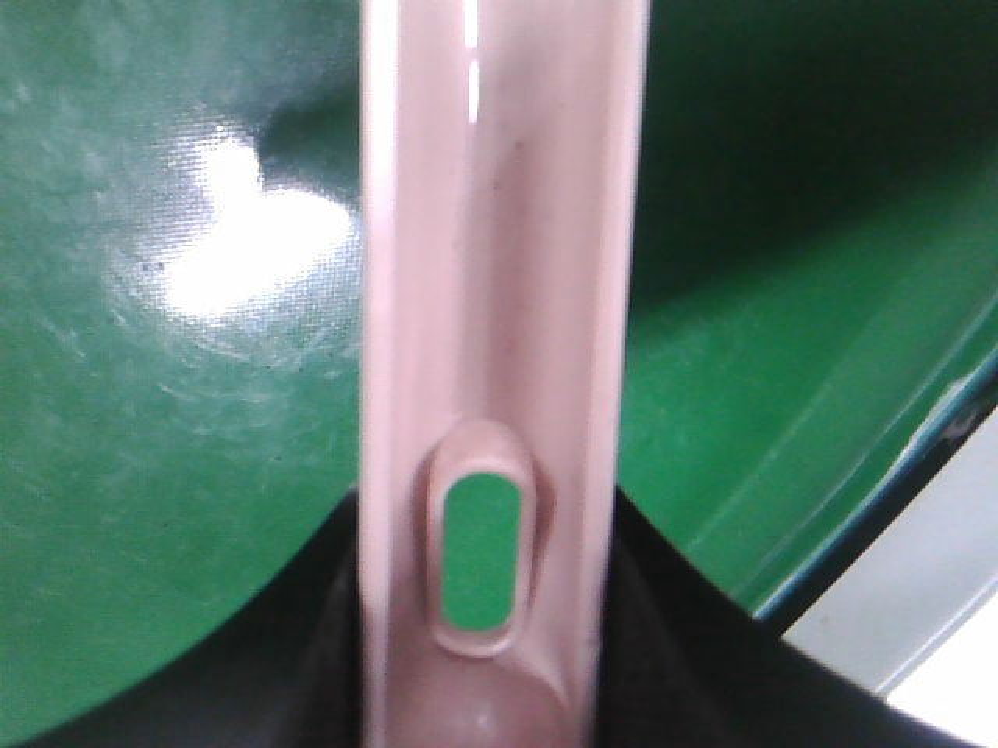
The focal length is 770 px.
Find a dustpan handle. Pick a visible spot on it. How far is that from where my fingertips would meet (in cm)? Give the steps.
Where the fingertips would meet: at (479, 534), depth ≈ 12.0 cm
Dustpan handle: at (504, 102), depth ≈ 11.6 cm
Ahead = object depth - fingertip depth = 11.6 - 12.0 = -0.4 cm
Right of the fingertips ≈ 0.4 cm
Down from the fingertips ≈ -6.6 cm
Total distance = sqrt(ahead^2 + right^2 + down^2) = sqrt((-0.4)^2 + 0.4^2 + (-6.6)^2) = 6.6 cm
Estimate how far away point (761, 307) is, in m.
0.178
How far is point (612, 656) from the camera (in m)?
0.074
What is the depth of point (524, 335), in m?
0.117
